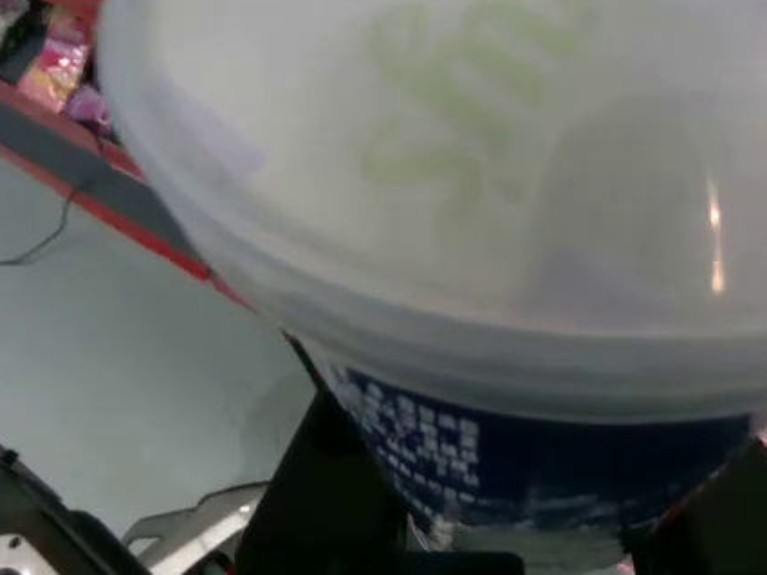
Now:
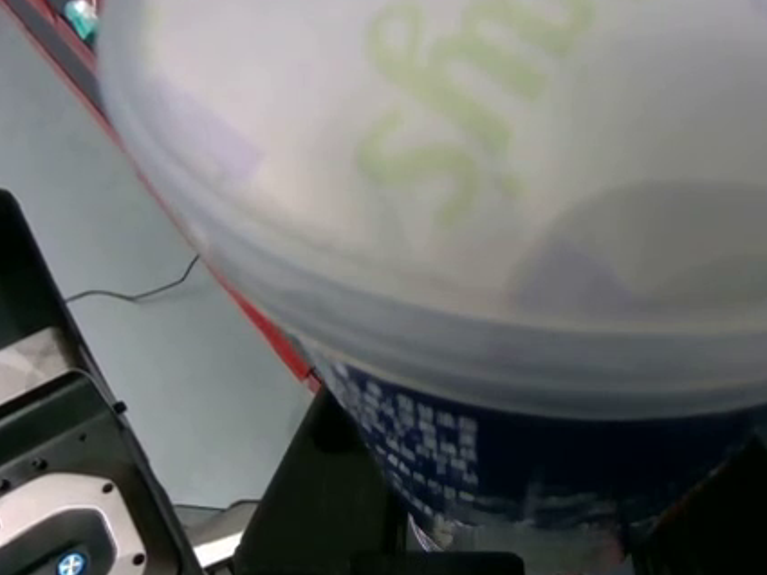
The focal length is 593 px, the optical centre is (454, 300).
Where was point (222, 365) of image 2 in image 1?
[128, 298]
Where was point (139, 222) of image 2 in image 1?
[2, 193]
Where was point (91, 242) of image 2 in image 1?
out of view
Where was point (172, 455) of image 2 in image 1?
[105, 388]
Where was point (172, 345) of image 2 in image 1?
[73, 295]
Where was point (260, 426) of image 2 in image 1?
[180, 339]
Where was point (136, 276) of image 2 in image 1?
[16, 244]
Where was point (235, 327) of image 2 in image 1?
[130, 262]
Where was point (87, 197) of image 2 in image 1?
out of view
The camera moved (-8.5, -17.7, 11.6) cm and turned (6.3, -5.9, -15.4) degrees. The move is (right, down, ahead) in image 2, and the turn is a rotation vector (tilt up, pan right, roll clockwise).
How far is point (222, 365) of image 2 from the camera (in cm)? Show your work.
Same point in image 1: (128, 298)
Lens distortion: small
Corrected for the turn = (128, 298) rotated by (-6.3, 5.9, 15.4) degrees = (206, 287)
Disparity in y = 287 − 365 = -78 px
Pixels from centre = 287 − 300 = -13 px
Depth = (focal length × move down − pixels from centre × move ahead) ÷ disparity = (593 × (-17.7) − (-13) × 11.6) ÷ (-78) = (-10496.1 − (-150.8)) ÷ (-78) = -10345.3 ÷ (-78) = 132.6 cm
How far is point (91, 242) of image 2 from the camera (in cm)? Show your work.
Same point in image 1: out of view, so can't triangulate
Depth by eye ≈ 151.3 cm
